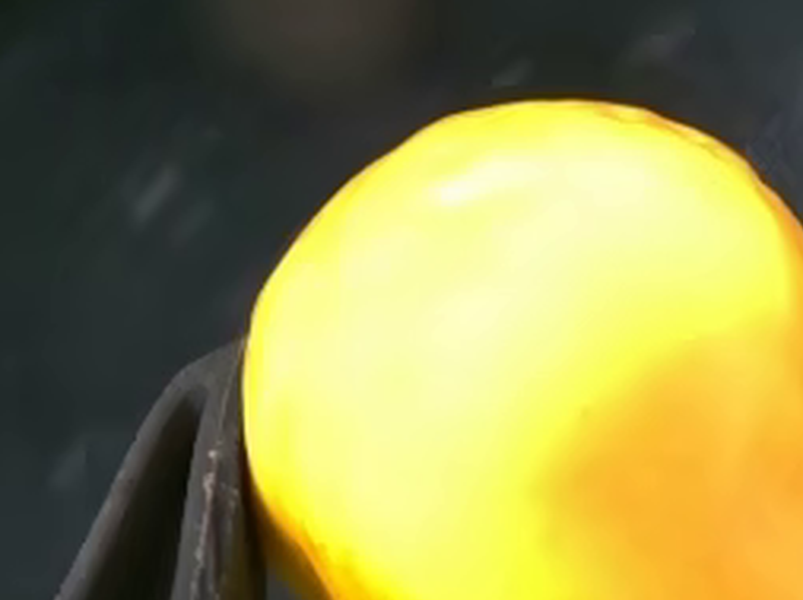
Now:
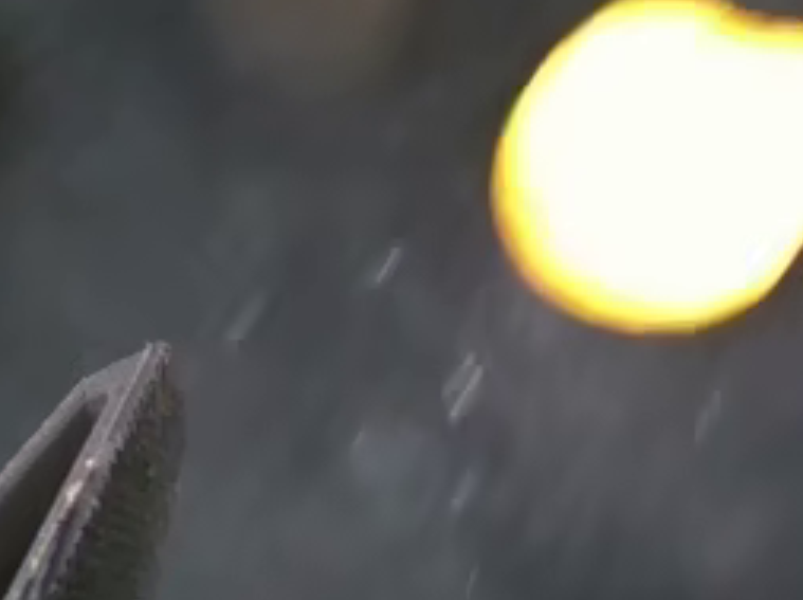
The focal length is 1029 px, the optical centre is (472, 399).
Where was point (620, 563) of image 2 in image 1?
out of view
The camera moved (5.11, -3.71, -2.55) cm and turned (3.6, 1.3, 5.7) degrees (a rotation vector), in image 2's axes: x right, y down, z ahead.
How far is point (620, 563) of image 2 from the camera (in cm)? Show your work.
Same point in image 1: out of view, so can't triangulate
Depth by eye ≈ 26.6 cm
